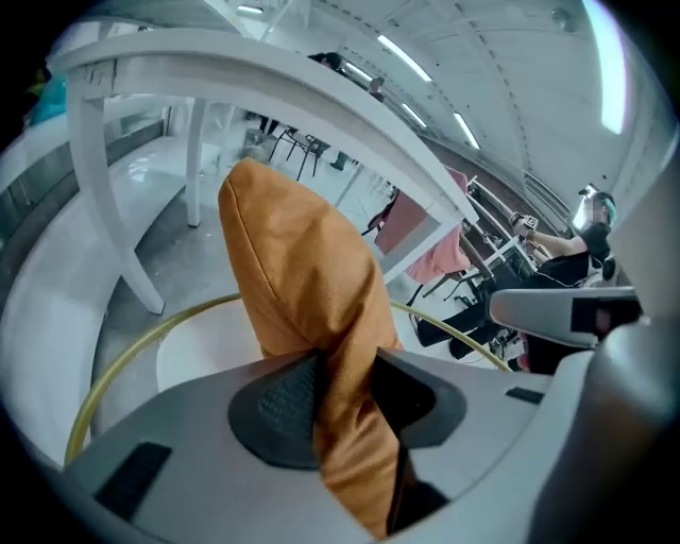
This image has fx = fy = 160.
Camera distance of the surface at (307, 279)?
about 0.107 meters

Where in the image can you see a cushion? If something is missing from the image, reply 'absent'.
(303, 276)

